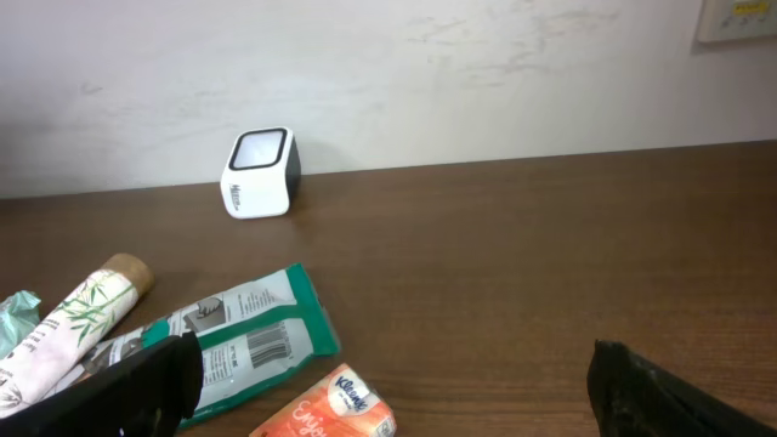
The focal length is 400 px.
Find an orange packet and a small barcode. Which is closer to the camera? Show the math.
Orange packet: pixel (338, 410), depth ≈ 24.0 cm
Small barcode: pixel (268, 340), depth ≈ 31.5 cm
Compare the depths: 24.0 < 31.5
Answer: orange packet
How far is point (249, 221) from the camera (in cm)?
53.2
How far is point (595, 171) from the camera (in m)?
0.529
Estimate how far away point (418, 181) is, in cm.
57.5
